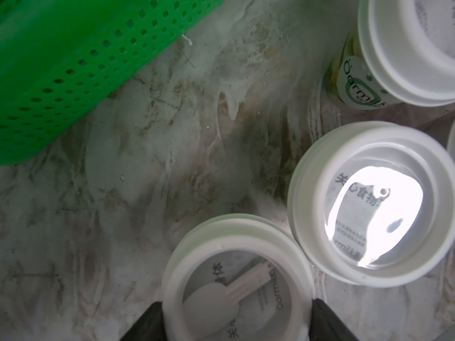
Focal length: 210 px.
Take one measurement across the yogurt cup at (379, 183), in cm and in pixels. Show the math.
Physical size ≈ 6.5 cm
Edge pixels: (355, 283), (394, 124)
Size in the image = √((394 − 355)² + (283 − 124)²) = 164 px
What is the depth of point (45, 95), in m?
0.101
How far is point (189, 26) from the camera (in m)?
0.139
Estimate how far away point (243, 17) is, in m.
0.153
